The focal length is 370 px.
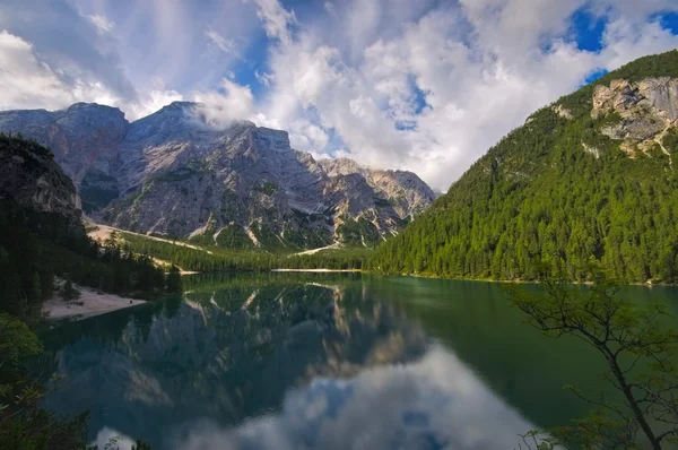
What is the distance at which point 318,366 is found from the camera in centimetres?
4331

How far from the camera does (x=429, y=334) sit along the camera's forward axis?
2154 inches

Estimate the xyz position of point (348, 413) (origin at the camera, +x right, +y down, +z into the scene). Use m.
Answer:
(0.79, 15.57, 30.28)

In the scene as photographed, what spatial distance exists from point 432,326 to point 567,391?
95.7 feet

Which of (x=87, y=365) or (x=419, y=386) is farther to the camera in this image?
(x=87, y=365)

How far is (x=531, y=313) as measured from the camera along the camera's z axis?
45.5 ft

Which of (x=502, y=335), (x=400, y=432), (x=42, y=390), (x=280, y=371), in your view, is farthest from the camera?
(x=502, y=335)

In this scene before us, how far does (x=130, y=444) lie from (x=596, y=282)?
29326 millimetres

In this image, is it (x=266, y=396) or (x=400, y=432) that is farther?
(x=266, y=396)

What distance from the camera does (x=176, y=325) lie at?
7025cm

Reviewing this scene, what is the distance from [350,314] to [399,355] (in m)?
30.9

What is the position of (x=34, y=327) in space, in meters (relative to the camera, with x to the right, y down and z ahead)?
(-49.61, 16.66, 59.59)

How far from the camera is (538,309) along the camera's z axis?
526 inches

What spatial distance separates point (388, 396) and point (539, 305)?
24263 millimetres

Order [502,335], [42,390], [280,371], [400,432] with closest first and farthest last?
[400,432] < [42,390] < [280,371] < [502,335]

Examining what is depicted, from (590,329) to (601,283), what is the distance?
3233 mm

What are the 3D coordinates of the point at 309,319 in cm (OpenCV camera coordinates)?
(-609, 1918, 7438)

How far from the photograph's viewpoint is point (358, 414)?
98.0 ft

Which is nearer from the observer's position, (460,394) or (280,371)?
(460,394)

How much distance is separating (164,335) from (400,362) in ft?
136

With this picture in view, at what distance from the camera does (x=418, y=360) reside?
4347 centimetres

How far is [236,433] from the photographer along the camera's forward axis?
26.9 metres

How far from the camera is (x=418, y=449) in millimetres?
23859
